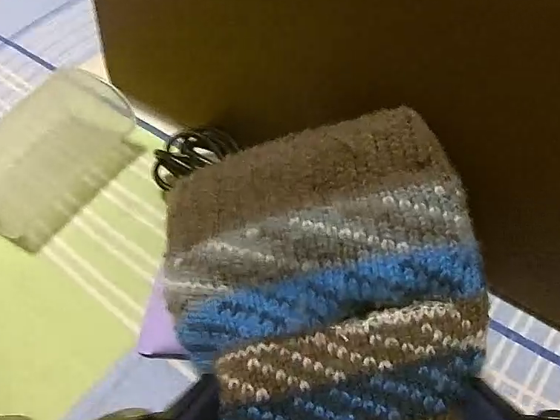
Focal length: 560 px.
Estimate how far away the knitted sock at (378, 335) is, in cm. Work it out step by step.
Actual size: about 7.5 cm
Endpoints: (215, 371), (486, 312)
Size in the image = sqrt((486 - 215)^2 + (371 - 312)^2) = 277 px
Depth = focal length * actual size / size in the image = 560 * 7.5 / 277 = 15.2 cm
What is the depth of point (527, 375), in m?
0.179
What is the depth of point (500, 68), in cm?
13.2
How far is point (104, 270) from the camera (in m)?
0.189
